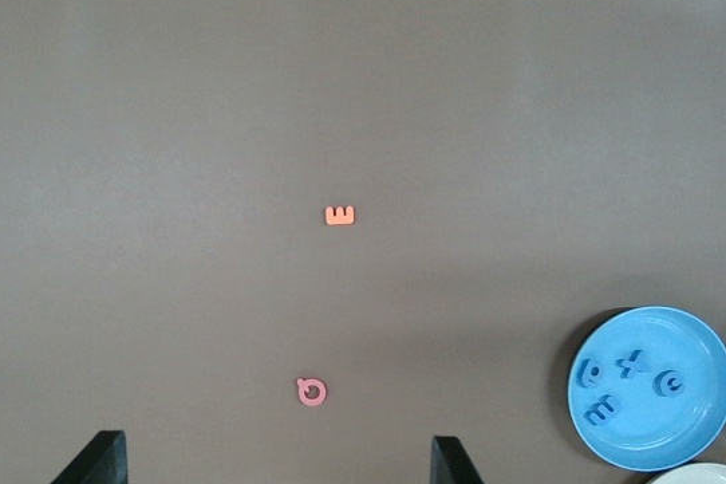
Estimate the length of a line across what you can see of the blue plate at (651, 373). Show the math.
Real size ≈ 19.8 cm
Edge pixels: (650, 307), (650, 469)
Size in pixels = 469 - 307 = 162 px
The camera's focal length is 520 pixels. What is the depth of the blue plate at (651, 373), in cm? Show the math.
Depth = focal length * real size / size in pixels = 520 * 19.8 / 162 = 63.6 cm
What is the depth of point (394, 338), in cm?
62.4
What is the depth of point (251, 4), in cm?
59.7
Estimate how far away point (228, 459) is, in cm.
63.1
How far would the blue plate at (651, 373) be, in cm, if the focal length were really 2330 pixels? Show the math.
Depth = focal length * real size / size in pixels = 2330 * 19.8 / 162 = 284.8 cm
